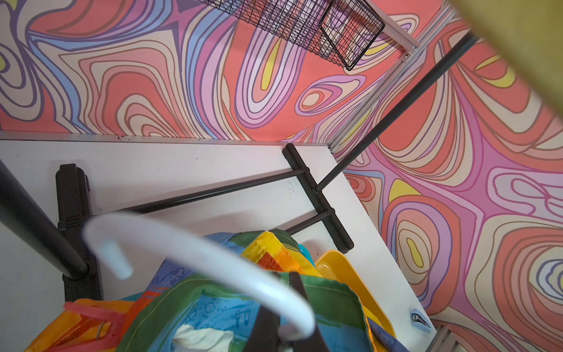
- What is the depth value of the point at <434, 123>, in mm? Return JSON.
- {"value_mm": 636}
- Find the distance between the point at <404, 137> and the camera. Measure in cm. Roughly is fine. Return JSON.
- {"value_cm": 71}
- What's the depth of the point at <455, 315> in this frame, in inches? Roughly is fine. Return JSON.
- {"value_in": 24}
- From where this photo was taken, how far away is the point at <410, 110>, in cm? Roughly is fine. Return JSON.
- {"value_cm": 69}
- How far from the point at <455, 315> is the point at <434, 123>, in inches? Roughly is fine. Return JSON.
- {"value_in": 22}
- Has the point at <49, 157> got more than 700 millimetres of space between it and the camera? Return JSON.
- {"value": false}
